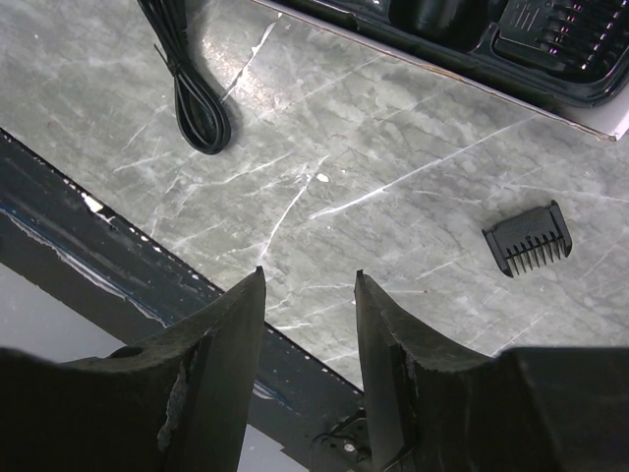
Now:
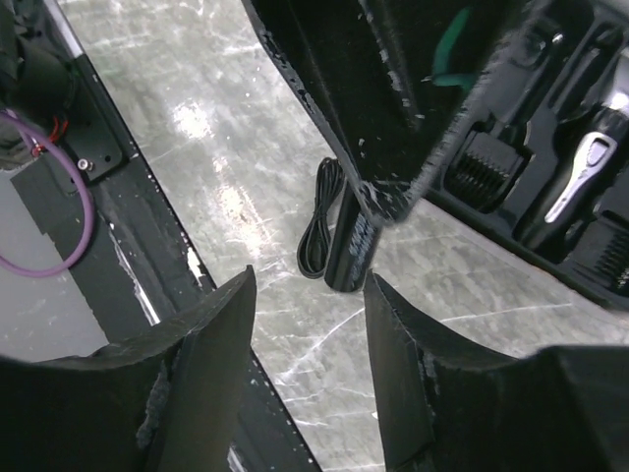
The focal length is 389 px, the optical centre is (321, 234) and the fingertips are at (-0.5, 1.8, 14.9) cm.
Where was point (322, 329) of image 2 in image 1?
[263, 234]
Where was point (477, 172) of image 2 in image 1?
out of view
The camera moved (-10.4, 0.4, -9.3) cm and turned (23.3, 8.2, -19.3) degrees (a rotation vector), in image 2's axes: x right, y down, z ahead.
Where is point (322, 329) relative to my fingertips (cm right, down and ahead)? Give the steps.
Same point in image 1: (263, 234)
Lens distortion: small
Without the rotation = (263, 234) rotated by (-23.3, -8.2, 19.3) degrees = (173, 369)
Disparity in x = 173 - 322 = -149 px
Pixels from centre = 173 - 321 = -148 px
Depth = (focal length * move right - pixels from centre * move ahead) / disparity = (389 * (-10.4) - (-148) * (-9.3)) / (-149) = (-4045.6 - 1376.4) / (-149) = -5422 / (-149) = 36.4 cm
Right of the camera = (x - centre x) * depth / focal length = (322 - 321) * 36.4 / 389 = 0.1 cm
Down from the camera = (y - centre y) * depth / focal length = (329 - 234) * 36.4 / 389 = 8.9 cm
From the fingertips = (right, down, depth) - fingertips = (0.1, 8.9, 36.4) - (-0.5, 1.8, 14.9) = (0.6, 7.1, 21.5) cm
Is that point where the fingertips would close? no
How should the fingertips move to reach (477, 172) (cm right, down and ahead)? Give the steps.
Same point in image 1: out of view, so can't triangulate
Depth ~ 30.4 cm
Right of the camera = (x - centre x) * depth / focal length = (477 - 321) * 30.4 / 389 = 12.2 cm
Down from the camera = (y - centre y) * depth / focal length = (172 - 234) * 30.4 / 389 = -4.8 cm
From the fingertips = (right, down, depth) - fingertips = (12.2, -4.8, 30.4) - (-0.5, 1.8, 14.9) = (12.7, -6.6, 15.5) cm
Is that point where the fingertips would close? no
